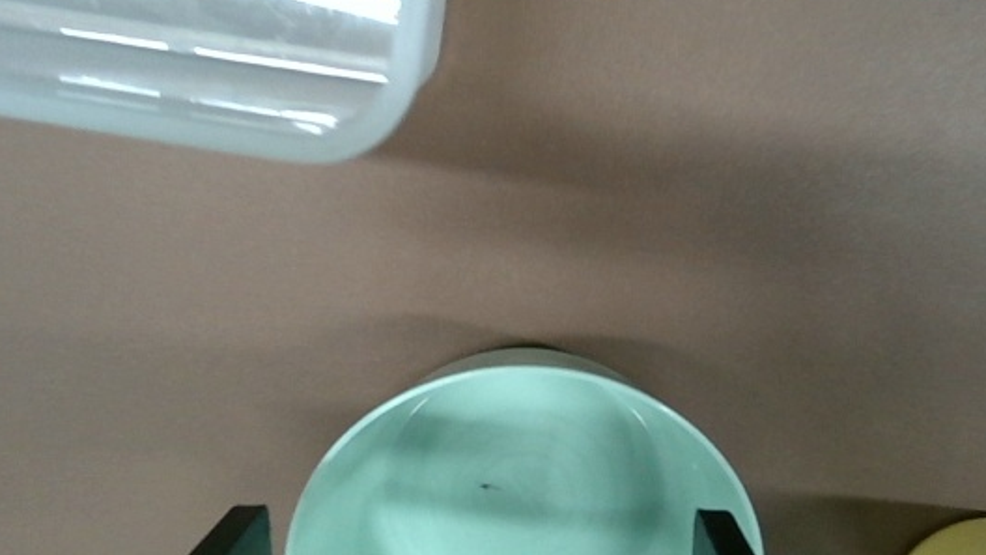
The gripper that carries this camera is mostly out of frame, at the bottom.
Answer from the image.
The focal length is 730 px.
**Question:** whats the distance to the bowl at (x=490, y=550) from the gripper fingers
Reply in plain English.
**Answer:** Distance from the claw tips to the bowl is estimated at 6.4 cm.

